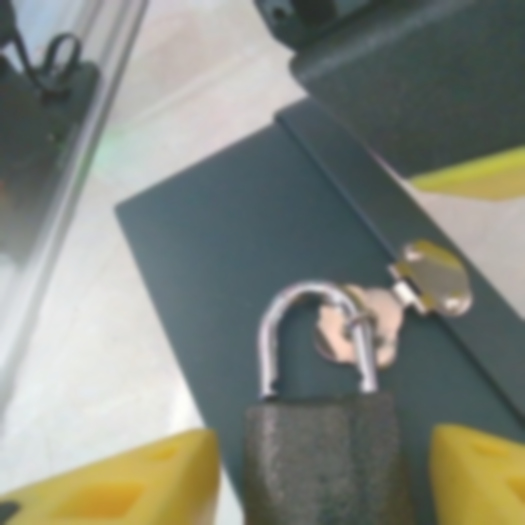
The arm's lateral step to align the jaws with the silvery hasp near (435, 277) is 2.7 cm to the right.
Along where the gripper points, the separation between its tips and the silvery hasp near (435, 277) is 3.2 cm.
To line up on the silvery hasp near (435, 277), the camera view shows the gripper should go up.
